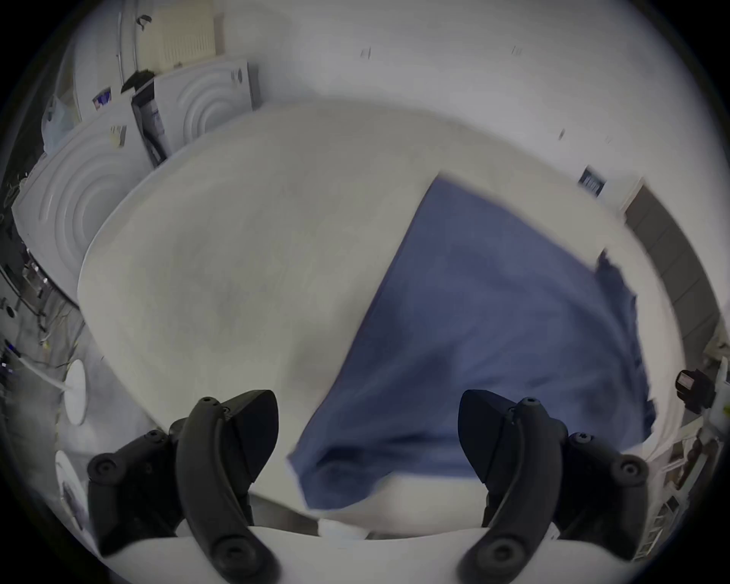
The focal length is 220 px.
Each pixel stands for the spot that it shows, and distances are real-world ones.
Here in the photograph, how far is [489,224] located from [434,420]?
0.286 m

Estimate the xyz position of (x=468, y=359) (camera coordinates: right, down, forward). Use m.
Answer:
(0.100, 0.065, 0.188)

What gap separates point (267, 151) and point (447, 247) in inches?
16.14

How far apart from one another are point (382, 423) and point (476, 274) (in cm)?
19.4

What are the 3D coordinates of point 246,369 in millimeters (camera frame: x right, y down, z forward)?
(-107, 68, 167)

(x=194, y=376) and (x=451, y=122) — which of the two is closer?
(x=194, y=376)

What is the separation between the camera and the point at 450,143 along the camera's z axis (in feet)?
1.554

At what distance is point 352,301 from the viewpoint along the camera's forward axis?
0.690ft

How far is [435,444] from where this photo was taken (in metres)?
0.148

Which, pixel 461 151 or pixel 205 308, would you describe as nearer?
pixel 205 308

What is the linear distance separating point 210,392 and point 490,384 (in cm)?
26.3

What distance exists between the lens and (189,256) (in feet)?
0.732

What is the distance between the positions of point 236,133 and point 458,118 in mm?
920

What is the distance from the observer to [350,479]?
131 mm

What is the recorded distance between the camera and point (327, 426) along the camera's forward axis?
0.493 ft

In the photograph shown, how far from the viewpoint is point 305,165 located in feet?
1.093

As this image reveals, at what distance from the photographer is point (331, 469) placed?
133 mm

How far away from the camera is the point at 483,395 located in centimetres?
8.1

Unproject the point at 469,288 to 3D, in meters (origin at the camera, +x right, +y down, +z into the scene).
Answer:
(0.118, -0.005, 0.228)

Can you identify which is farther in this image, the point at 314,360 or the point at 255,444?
the point at 314,360

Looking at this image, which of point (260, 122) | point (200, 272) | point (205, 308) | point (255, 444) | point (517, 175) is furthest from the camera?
point (260, 122)

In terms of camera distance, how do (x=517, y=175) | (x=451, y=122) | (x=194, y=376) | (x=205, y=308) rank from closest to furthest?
1. (x=194, y=376)
2. (x=205, y=308)
3. (x=517, y=175)
4. (x=451, y=122)

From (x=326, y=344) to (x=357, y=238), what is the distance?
13.0 centimetres
